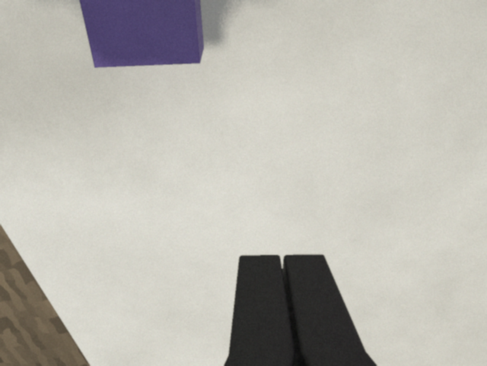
Input: Relative to my gripper, is the block on the left or the right?
Output: Hmm, left.
Input: Are the gripper and the spot at (259, 39) aligned to within 0.04 meters? Return a boolean.
Output: true
Input: How far to go forward till I'm level with the spot at (259, 39)? Roughly is fine.
Output: 0.13 meters forward.
Input: Determine if the end effector, advanced 0.04 meters along its pointing direction, would still be short of the block. Return a boolean.
Output: true
Input: gripper axis vs the spot at (189, 211): inside 0.03 meters? Return a boolean.
Output: false
Input: How far does the spot at (266, 184) lie from the point of view of this shot? Roughly is fine.
Output: It's 0.22 meters away.
